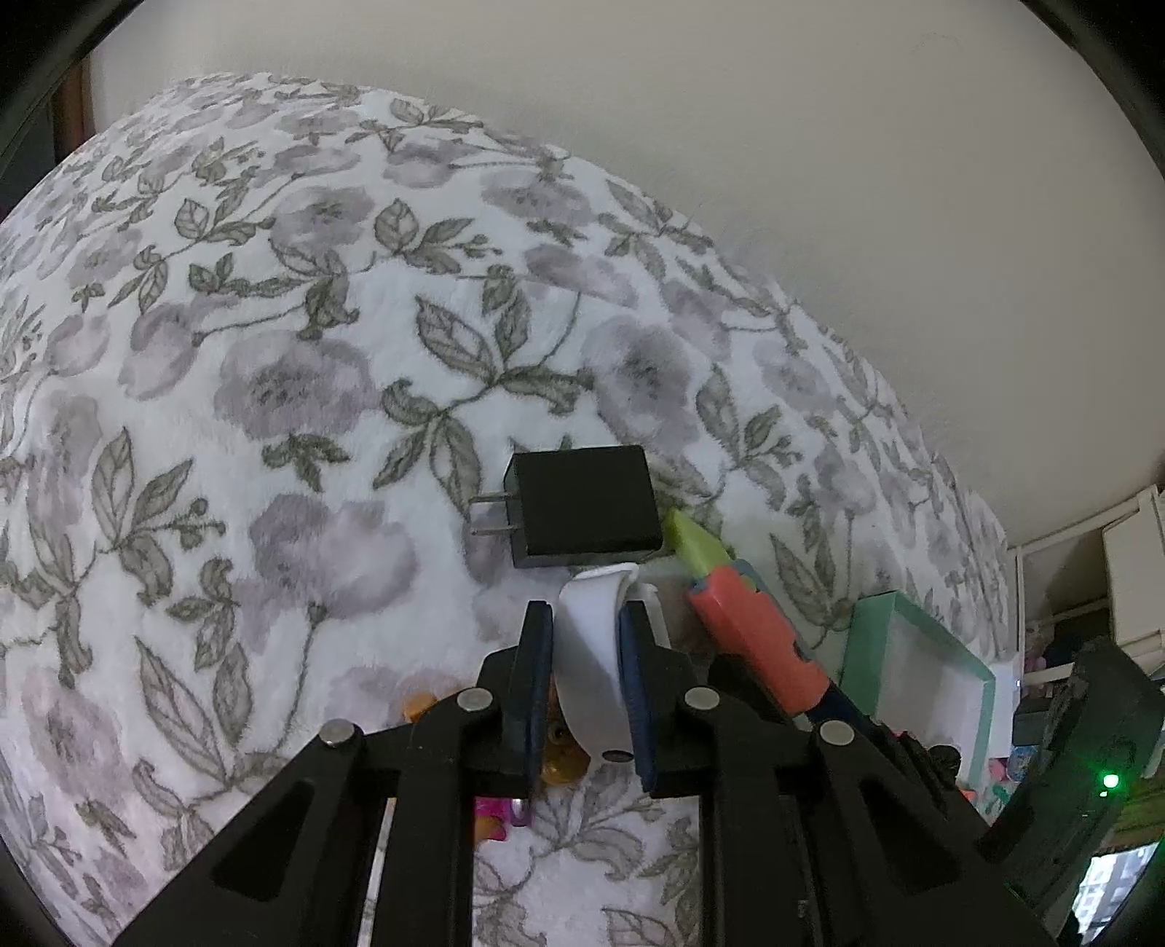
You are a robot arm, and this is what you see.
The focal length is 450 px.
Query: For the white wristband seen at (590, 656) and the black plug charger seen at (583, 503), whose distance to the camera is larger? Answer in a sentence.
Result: Comparing how far the white wristband seen at (590, 656) and the black plug charger seen at (583, 503) are from the camera, the farther is the black plug charger.
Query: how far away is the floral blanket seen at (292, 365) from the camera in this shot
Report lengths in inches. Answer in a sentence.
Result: The floral blanket seen at (292, 365) has a depth from the camera of 6.2 inches.
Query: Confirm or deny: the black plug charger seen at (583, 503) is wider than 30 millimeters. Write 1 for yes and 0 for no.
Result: 1
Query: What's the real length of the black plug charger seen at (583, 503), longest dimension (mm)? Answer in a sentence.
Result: A ruler laid along the black plug charger seen at (583, 503) would read about 66 millimeters.
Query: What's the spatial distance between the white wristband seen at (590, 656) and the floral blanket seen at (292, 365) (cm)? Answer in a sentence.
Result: The distance from the white wristband seen at (590, 656) to the floral blanket seen at (292, 365) is 16.7 centimeters.
